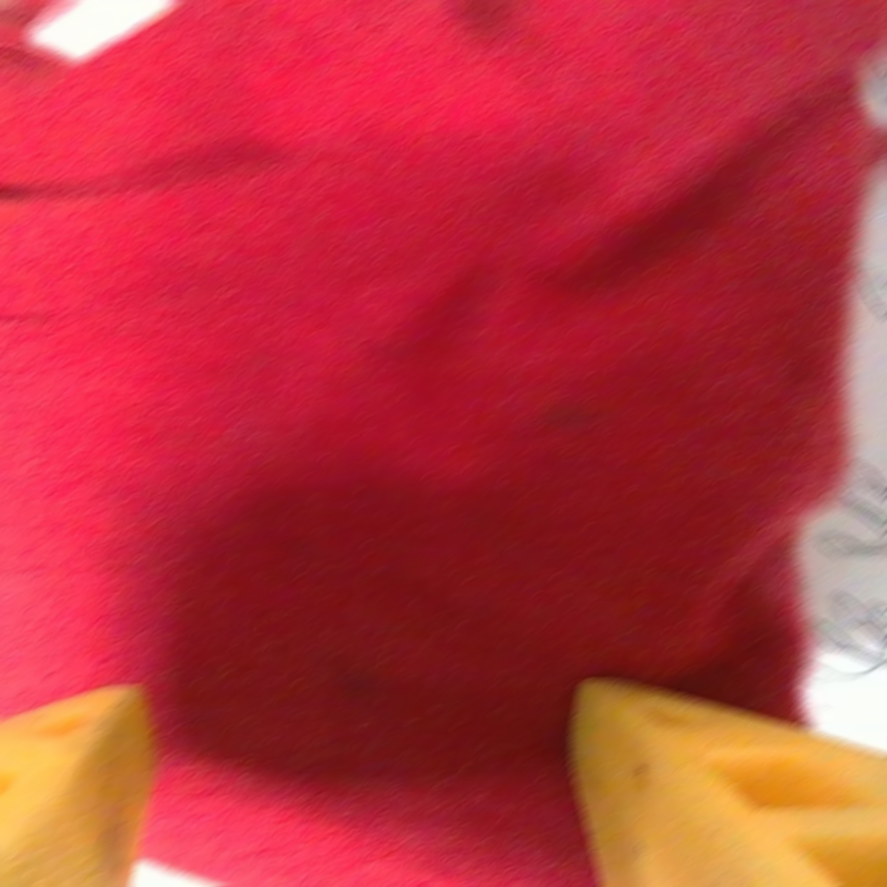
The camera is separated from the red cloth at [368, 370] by 11.5 cm.
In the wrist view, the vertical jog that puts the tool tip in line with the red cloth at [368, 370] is 3.3 cm up.
